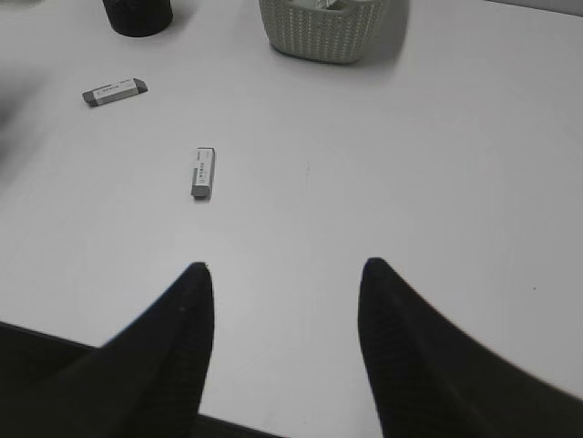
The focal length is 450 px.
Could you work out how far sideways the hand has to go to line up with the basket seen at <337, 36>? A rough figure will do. right 6 cm
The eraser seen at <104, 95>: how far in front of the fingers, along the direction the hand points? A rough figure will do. 38 cm
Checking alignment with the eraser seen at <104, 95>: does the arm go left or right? left
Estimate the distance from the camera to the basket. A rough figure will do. 48 cm
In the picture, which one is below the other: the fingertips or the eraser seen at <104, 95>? the fingertips
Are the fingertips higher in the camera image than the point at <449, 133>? no
